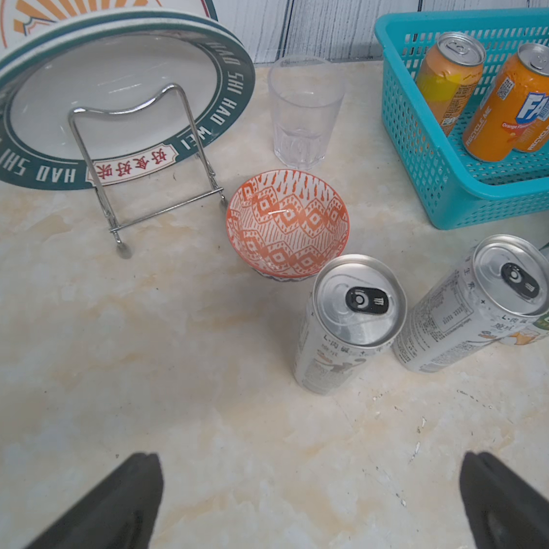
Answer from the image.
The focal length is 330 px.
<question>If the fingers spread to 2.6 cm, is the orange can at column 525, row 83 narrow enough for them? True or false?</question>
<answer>false</answer>
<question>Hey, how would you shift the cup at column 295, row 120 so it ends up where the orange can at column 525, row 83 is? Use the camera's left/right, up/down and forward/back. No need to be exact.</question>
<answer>24 cm to the right, 4 cm up, 1 cm forward</answer>
